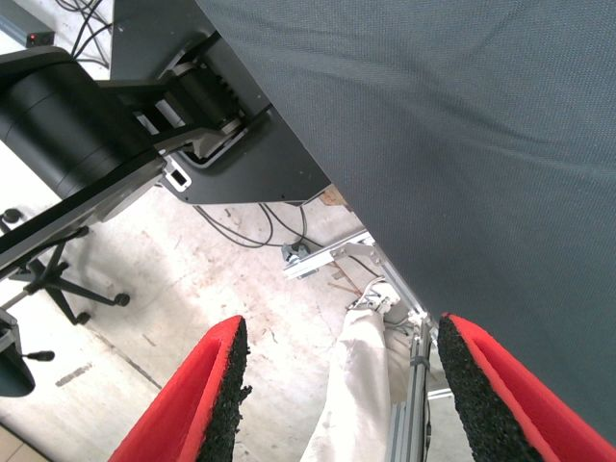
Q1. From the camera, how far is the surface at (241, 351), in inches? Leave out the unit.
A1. 3

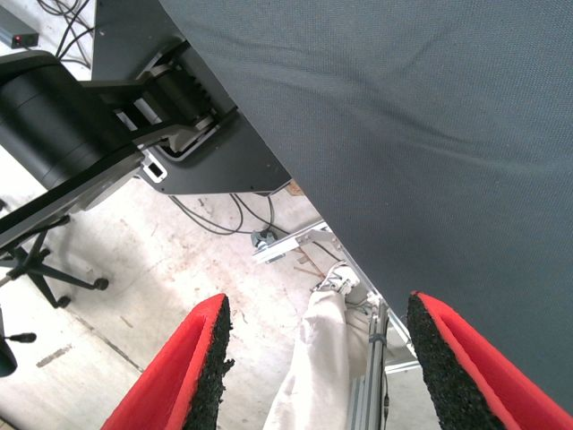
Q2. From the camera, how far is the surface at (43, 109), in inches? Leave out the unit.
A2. 16

